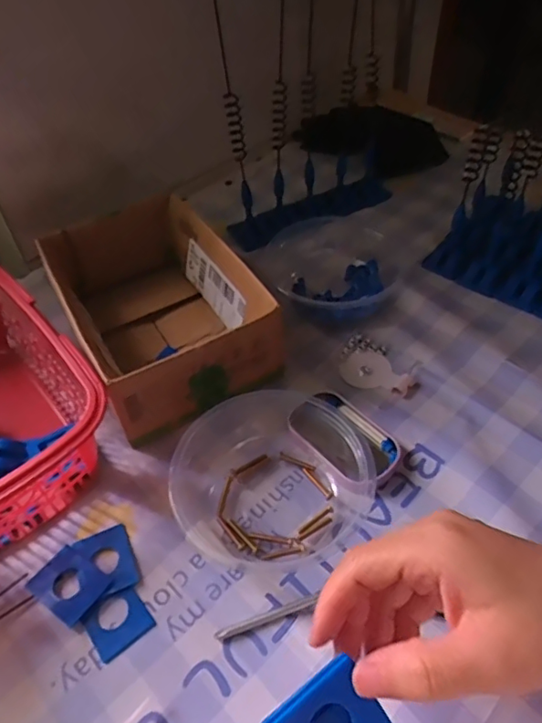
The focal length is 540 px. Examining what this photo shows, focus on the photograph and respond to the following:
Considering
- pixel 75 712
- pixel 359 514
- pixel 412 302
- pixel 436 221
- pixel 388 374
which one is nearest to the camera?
pixel 75 712

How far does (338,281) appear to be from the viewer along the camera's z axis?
0.48 metres

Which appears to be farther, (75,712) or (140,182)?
(140,182)

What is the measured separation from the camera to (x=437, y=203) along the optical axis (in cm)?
56.0

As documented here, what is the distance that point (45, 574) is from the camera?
32.3 cm

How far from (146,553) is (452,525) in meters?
0.19

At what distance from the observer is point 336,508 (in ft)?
1.11

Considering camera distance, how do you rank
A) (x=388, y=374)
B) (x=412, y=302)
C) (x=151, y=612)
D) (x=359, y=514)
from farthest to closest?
1. (x=412, y=302)
2. (x=388, y=374)
3. (x=359, y=514)
4. (x=151, y=612)

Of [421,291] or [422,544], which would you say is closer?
[422,544]

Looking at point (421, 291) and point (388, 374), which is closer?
point (388, 374)

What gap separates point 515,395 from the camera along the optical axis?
39.4 centimetres

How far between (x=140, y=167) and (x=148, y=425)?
11.69 inches

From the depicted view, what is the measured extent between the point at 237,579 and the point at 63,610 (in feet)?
0.33

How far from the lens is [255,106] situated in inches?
18.91

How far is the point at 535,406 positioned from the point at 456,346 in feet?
0.24

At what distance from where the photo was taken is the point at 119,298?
476 mm

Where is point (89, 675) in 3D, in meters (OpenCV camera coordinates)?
(-0.096, 0.166, 0.288)

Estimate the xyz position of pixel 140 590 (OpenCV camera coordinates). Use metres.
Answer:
(-0.076, 0.133, 0.316)

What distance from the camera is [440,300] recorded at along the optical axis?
46.6cm

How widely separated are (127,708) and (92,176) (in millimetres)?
445

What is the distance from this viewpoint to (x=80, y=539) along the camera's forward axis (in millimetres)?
341

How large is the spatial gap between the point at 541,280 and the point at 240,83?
1.002 feet

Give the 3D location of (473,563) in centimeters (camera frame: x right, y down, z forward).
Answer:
(7.7, 7.7, 20.9)
